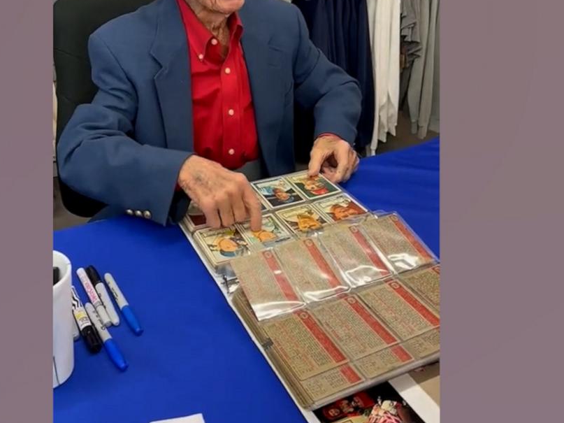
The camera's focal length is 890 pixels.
[request] Give me the depth of the white coffee mug at pixel (62, 321). Use meters. Answer in a sentence.
[reply] The depth of the white coffee mug at pixel (62, 321) is 0.86 metres.
[request] Report the depth value at the blue blazer at pixel (160, 103). Use meters. Answer in a sentence.
[reply] In this image, the depth of the blue blazer at pixel (160, 103) is roughly 1.51 metres.
[request] The elderly man at pixel (205, 80) from the blue blazer at pixel (160, 103), distance? Use meters. Answer in a sentence.
[reply] The distance from the elderly man at pixel (205, 80) to the blue blazer at pixel (160, 103) is 0.10 metres.
[request] checking depth order, the point at (350, 262) or the elderly man at pixel (205, 80) nearer the camera? Answer in a sentence.
[reply] Weighing the point at (350, 262) against the elderly man at pixel (205, 80) for camera distance, the nearer is the point at (350, 262).
